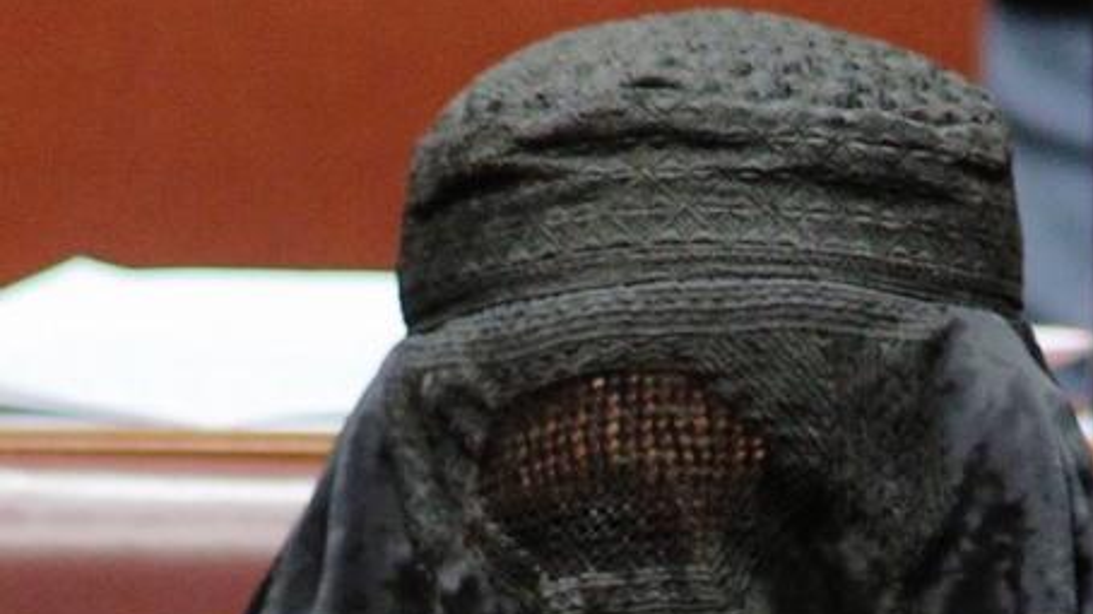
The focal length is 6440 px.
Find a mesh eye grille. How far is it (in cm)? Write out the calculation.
Pixel: (627, 480)
Edge pixels: (482, 468), (757, 492)
Size in the image = sqrt((757 - 482)^2 + (492 - 468)^2) = 276 px
Real size: about 10.7 cm
Distance = focal length * real size / size in the image = 6440 * 10.7 / 276 = 249.7 cm
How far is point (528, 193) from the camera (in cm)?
253.8
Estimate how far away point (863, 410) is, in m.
2.508
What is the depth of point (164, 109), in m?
3.724
